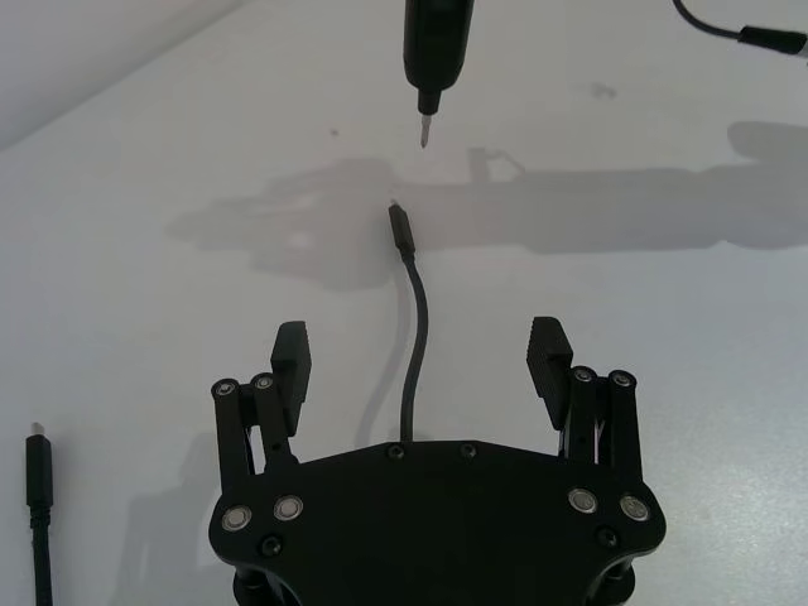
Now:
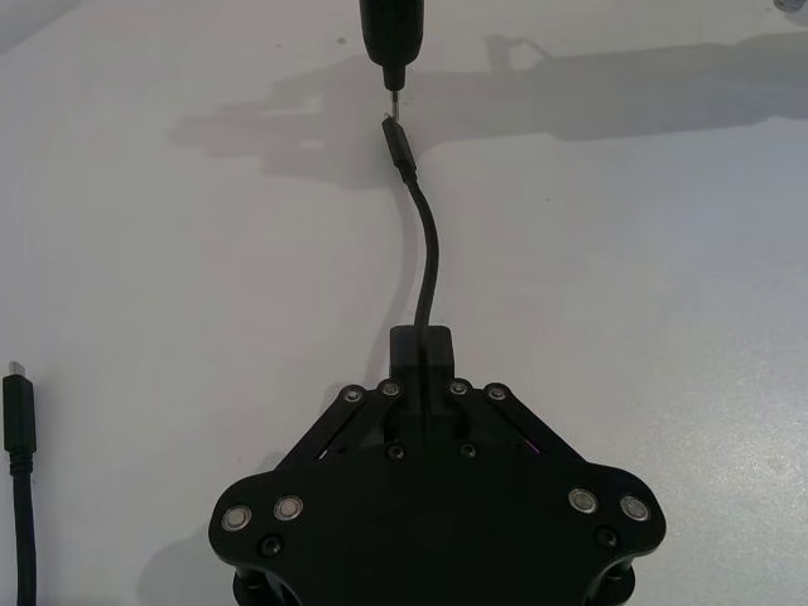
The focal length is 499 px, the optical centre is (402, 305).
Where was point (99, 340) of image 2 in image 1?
[116, 404]
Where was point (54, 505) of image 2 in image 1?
[68, 559]
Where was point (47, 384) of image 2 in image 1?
[64, 446]
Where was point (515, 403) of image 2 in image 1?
hidden
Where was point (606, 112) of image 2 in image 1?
[569, 222]
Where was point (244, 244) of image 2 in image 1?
[252, 322]
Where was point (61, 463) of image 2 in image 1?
[76, 519]
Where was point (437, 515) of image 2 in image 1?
on the gripper
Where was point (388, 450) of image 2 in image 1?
on the gripper
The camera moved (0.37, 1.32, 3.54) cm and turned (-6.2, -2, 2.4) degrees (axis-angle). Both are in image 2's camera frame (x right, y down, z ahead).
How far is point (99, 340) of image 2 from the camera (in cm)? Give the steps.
Match in image 1: (116, 404)
Lens distortion: small
With the camera's turn undone = (116, 404) rotated by (6.2, 2, -2.4) degrees = (146, 359)
Shift in x = 146 - 99 = 47 px
Pixels from centre = 146 - 402 = -256 px
Depth = (focal length * move right - pixels from centre * move ahead) / shift = (499 * 0.37 - (-256) * 3.54) / 47 = (184.63 - (-906.24)) / 47 = 1090.87 / 47 = 23.2 cm
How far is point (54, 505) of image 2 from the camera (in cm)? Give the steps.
Match in image 1: (68, 559)
Lens distortion: small
With the camera's turn undone = (68, 559) rotated by (6.2, 2, -2.4) degrees = (117, 502)
Shift in x = 117 - 54 = 63 px
Pixels from centre = 117 - 402 = -285 px
Depth = (focal length * move right - pixels from centre * move ahead) / shift = (499 * 0.37 - (-285) * 3.54) / 63 = (184.63 - (-1008.9)) / 63 = 1193.53 / 63 = 18.9 cm
